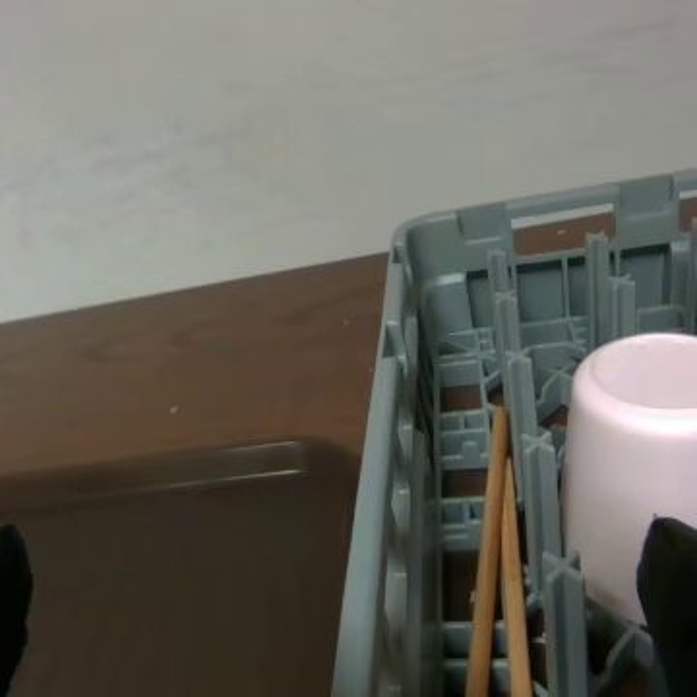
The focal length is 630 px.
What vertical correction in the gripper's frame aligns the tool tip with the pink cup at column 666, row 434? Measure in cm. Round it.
Down 3 centimetres.
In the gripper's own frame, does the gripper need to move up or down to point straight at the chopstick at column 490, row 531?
Down.
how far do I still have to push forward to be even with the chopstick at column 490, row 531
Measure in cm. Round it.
14 centimetres.
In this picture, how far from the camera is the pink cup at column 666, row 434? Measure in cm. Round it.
19 centimetres.
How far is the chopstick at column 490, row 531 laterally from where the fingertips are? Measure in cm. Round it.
Right 7 centimetres.
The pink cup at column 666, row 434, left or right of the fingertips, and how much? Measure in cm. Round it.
Right 10 centimetres.
